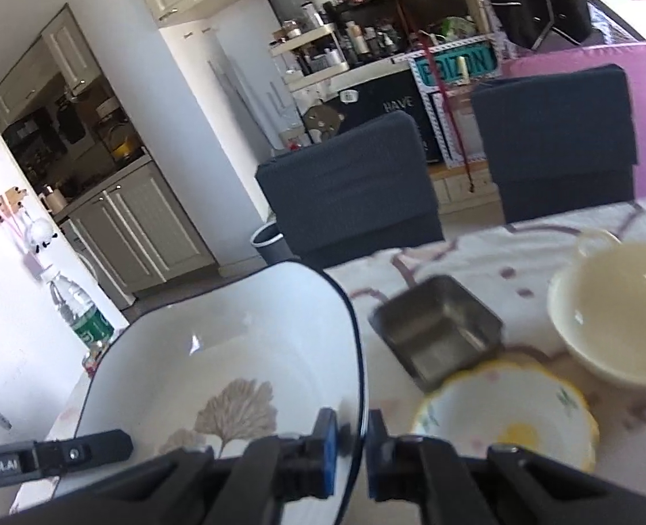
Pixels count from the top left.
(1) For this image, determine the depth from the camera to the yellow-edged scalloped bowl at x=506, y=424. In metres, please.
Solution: Close to 0.331 m.
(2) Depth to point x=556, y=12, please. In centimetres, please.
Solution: Its depth is about 141.0 cm.
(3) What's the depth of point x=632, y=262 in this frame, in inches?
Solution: Looks like 13.8 in.
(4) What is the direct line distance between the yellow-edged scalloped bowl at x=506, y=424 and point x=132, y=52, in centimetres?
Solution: roughly 243.3 cm
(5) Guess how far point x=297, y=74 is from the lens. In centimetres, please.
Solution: 208.9 cm.
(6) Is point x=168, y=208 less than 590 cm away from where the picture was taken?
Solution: yes
